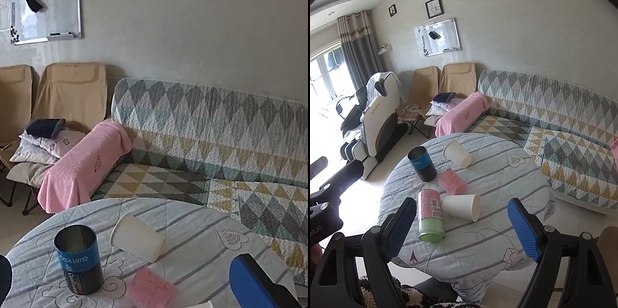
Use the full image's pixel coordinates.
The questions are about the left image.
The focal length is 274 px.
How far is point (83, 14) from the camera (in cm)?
147.1
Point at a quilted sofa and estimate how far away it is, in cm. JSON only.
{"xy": [258, 162], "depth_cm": 131.3}
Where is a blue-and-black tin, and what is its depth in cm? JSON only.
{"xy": [80, 259], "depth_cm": 38.2}
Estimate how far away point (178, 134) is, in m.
1.42
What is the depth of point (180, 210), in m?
0.62
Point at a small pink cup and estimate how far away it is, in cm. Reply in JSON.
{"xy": [152, 289], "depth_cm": 37.8}
